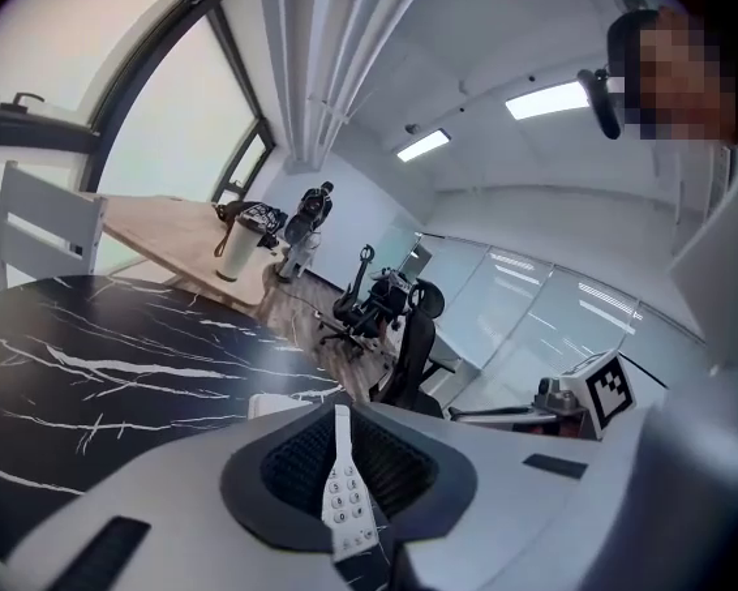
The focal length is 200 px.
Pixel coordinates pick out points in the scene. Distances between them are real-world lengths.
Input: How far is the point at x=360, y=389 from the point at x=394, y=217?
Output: 12 feet
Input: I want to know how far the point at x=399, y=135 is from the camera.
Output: 10 feet
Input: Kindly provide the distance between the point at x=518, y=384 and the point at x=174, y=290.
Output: 9 feet
